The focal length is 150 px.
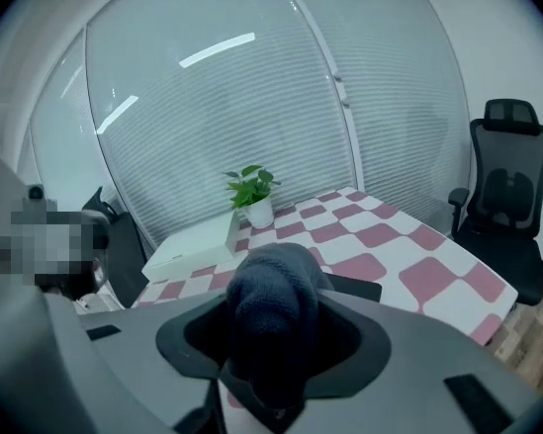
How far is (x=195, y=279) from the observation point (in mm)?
360

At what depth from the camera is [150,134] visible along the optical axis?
0.48m

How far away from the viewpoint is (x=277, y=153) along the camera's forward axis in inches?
21.86

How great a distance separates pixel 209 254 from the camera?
1.238 feet

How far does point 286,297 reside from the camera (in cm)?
7.2

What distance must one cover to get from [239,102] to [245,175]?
0.950 feet

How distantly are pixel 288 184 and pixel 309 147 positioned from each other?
0.17 meters

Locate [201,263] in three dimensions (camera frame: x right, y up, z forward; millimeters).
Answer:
(-196, -131, 386)

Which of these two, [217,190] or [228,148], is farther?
[217,190]

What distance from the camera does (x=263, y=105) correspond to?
47.9 cm

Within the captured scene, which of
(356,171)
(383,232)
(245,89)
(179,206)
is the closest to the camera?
(383,232)

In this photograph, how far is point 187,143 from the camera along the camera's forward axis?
51.7 cm

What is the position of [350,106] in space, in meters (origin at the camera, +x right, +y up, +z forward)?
(0.316, 0.440, 0.470)

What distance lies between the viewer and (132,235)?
496mm

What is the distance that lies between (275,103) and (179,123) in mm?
387

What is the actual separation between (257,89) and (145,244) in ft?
2.99

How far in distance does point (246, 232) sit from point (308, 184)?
322 mm

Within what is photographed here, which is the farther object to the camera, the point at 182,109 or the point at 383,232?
the point at 182,109

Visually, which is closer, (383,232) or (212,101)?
(383,232)

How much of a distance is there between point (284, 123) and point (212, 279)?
57.4cm

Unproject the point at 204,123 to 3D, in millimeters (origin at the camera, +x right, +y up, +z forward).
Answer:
(-261, 364, 491)

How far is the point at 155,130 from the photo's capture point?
0.48 m

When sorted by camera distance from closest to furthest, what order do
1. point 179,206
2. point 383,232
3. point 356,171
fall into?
point 383,232 → point 356,171 → point 179,206
